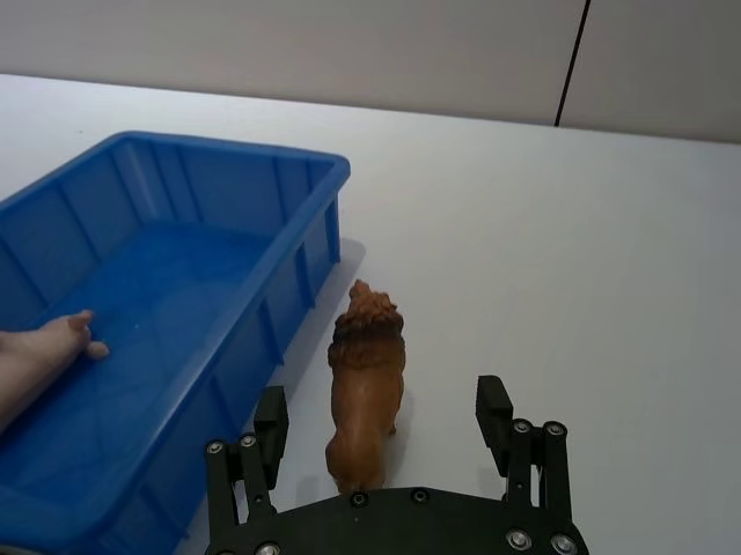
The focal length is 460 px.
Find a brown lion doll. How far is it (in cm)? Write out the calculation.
Position in the image: (366, 376)
Endpoints: (332, 386), (403, 387)
Size in the image = √((403 − 332)² + (387 − 386)²) = 71 px
Actual size ≈ 3.1 cm
Distance = focal length × actual size ÷ size in the image = 460 × 3.1 ÷ 71 = 20.1 cm
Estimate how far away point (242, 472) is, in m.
0.15
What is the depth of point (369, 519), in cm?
10.6
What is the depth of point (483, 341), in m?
0.27
